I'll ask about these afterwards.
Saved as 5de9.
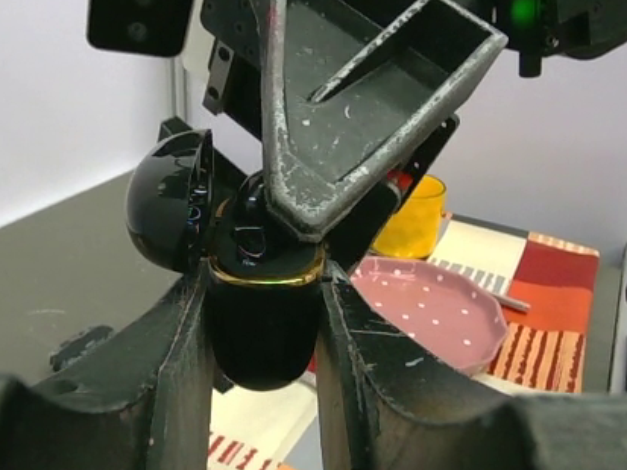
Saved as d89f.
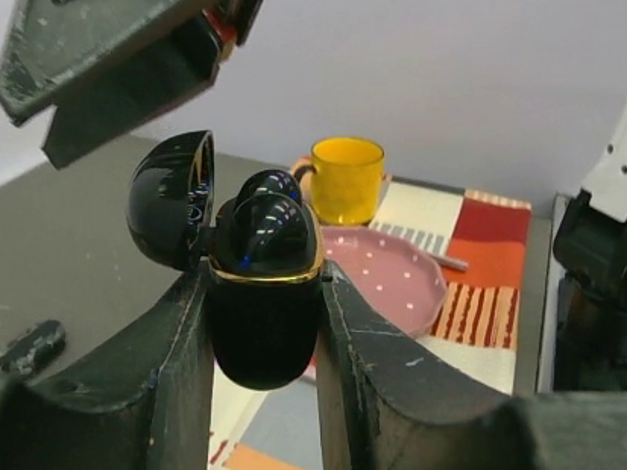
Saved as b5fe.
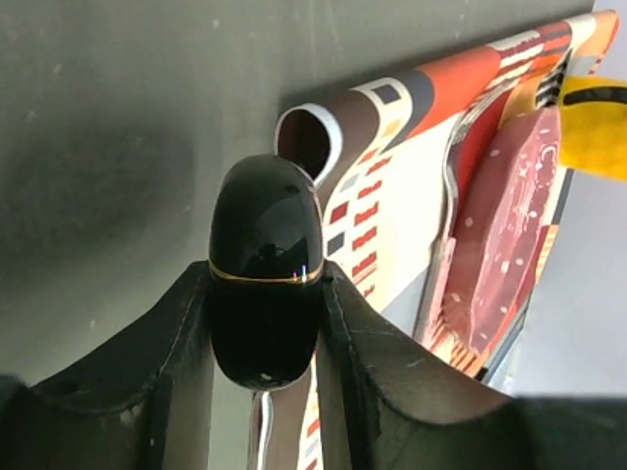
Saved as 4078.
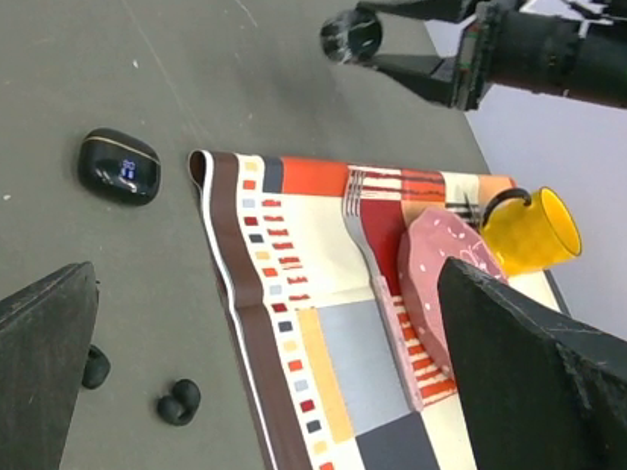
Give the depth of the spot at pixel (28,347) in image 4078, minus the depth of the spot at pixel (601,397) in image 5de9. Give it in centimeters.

7.1 cm.

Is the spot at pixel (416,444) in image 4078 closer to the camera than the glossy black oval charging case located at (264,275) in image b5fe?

No.

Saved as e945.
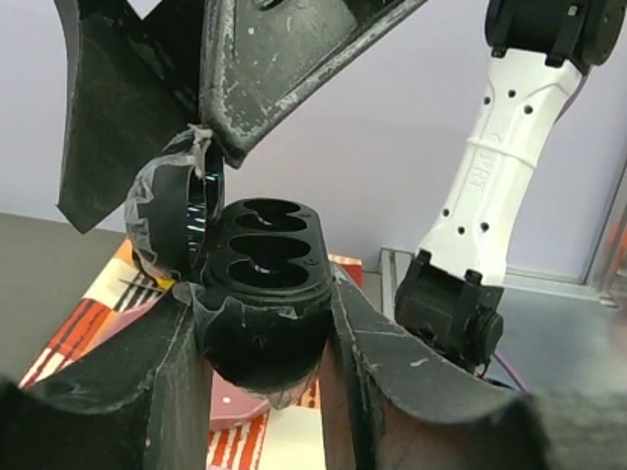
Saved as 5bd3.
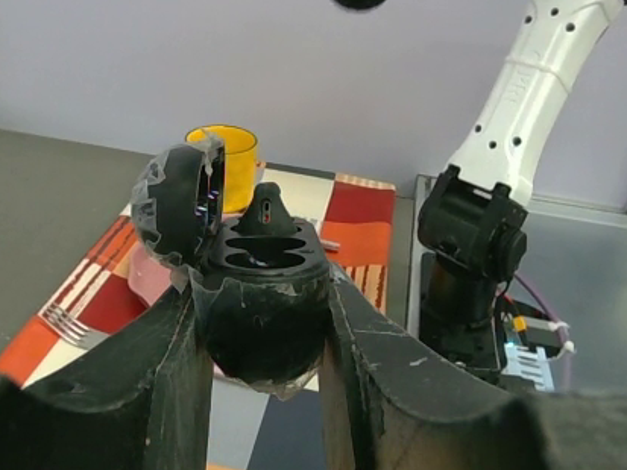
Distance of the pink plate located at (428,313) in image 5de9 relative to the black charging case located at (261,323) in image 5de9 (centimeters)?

53.2 cm.

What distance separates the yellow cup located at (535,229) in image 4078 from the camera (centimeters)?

69.1 cm.

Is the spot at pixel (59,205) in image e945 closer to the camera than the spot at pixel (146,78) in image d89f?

Yes.

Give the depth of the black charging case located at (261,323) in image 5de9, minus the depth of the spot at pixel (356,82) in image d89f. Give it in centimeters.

-73.4 cm.

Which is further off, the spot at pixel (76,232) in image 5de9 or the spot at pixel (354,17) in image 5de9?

The spot at pixel (76,232) in image 5de9.

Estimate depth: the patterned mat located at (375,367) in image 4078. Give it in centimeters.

49.2 cm.

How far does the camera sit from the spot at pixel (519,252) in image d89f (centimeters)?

69.6 cm.

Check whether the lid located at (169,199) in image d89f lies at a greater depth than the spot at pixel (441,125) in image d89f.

No.

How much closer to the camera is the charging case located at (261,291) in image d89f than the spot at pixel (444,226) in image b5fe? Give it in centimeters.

24.6 cm.

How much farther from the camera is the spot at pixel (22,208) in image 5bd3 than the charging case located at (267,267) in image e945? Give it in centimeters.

58.1 cm.

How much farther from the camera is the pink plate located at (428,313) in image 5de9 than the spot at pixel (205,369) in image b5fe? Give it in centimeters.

50.7 cm.

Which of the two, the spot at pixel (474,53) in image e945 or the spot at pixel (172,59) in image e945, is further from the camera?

The spot at pixel (474,53) in image e945.

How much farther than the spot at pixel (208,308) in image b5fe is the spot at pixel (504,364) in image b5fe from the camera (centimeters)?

65.8 cm.

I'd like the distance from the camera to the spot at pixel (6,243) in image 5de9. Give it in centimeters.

71.2 cm.

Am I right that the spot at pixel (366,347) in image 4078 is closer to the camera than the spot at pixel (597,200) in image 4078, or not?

Yes.

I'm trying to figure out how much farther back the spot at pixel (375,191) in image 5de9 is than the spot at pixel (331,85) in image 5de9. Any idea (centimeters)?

6.3 cm.

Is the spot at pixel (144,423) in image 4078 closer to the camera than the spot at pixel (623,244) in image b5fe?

Yes.

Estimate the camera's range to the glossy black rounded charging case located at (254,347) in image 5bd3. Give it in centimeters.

9.2 cm.

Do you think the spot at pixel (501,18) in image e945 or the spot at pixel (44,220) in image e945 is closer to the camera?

The spot at pixel (501,18) in image e945.

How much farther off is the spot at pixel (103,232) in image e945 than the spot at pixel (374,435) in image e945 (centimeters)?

73.8 cm.

